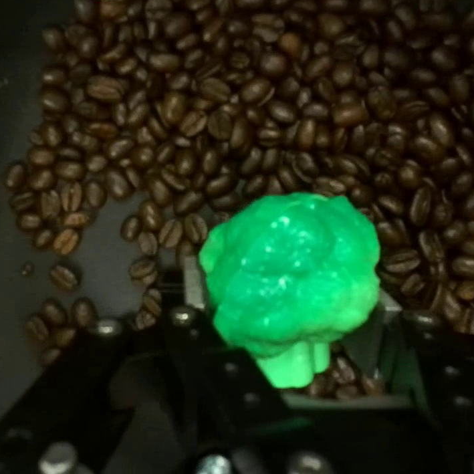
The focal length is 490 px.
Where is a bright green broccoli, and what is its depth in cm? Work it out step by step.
Position in the image: (289, 257)
Endpoints: (231, 218), (351, 330)
Size in pixels = √((351 - 231)² + (330 - 218)²) = 164 px
Real size ≈ 4.6 cm
Depth = focal length · real size / size in pixels = 490 · 4.6 / 164 = 13.7 cm
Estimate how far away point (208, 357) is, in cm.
10.1
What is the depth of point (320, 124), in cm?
17.1
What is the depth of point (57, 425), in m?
0.088
